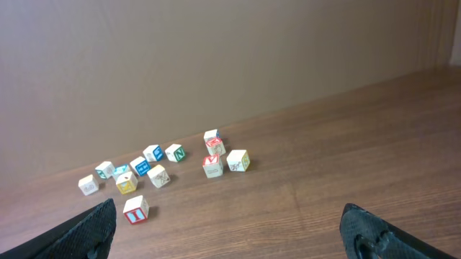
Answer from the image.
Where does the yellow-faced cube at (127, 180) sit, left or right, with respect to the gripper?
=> left
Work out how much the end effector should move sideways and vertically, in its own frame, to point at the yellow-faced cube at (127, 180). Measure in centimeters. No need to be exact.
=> 21 cm left; 22 cm down
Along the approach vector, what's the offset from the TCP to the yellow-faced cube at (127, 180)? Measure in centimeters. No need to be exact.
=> 32 cm
